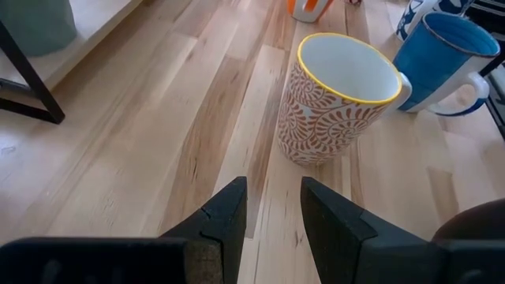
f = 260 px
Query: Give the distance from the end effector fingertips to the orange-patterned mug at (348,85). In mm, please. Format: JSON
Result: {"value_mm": 175}
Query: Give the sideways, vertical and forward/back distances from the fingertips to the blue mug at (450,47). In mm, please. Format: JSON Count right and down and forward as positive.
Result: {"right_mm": 192, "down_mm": -60, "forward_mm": 184}
